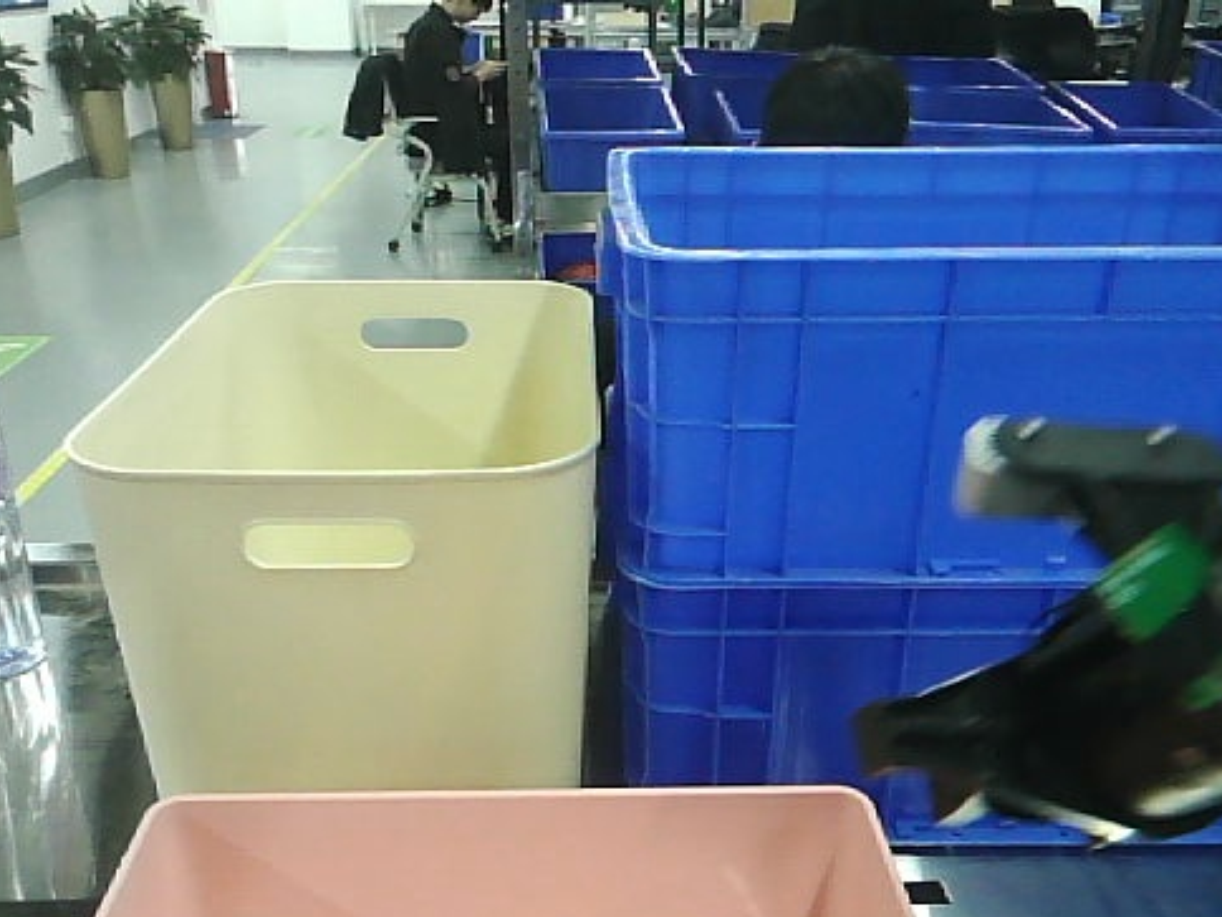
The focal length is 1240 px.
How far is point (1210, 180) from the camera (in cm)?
82.3
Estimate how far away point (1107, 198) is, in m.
0.826
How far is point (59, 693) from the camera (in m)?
0.840
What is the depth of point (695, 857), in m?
0.571
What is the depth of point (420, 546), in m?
0.571
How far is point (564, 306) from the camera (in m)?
0.867
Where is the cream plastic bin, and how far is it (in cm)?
(347, 539), 94.8 cm
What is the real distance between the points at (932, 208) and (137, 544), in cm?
56.0
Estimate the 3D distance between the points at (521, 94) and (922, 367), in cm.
277.5
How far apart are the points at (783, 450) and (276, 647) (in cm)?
25.9
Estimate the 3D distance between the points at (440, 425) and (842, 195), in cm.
32.3
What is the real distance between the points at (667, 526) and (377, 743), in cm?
18.2
